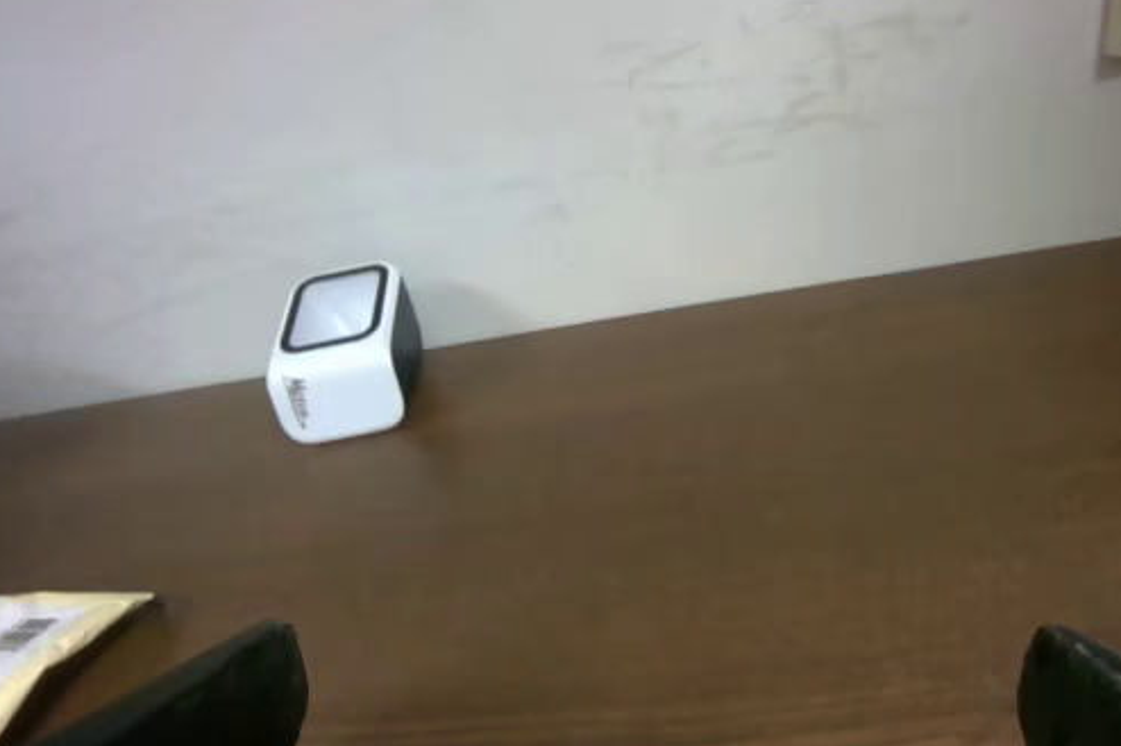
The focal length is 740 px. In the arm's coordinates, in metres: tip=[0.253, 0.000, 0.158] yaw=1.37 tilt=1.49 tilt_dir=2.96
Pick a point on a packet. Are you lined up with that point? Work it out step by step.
Packet: pixel (7, 633)
Spot straight below the gripper: below the image
Error right in the image ≈ -0.335 m
Error up in the image ≈ 0.175 m
Image right, in the arm's axes = (cos(yaw), sin(yaw)) = (cos(1.37), sin(1.37)) = (0.199, 0.980)
Image up, in the arm's axes = (-sin(yaw), cos(yaw)) = (-0.980, 0.199)
Move = error right × image right + error up × image up = -0.335 × (0.199, 0.980) + 0.175 × (-0.980, 0.199) = (-0.238, -0.293) m
Target = tip + move = (0.253, 0.000) + (-0.238, -0.293) = (0.015, -0.293) m
Length of the move = √((-0.238)² + (-0.293)²) = 0.377 m
Lined up (within 0.02 m)? 0.377 ≥ 0.02, so no
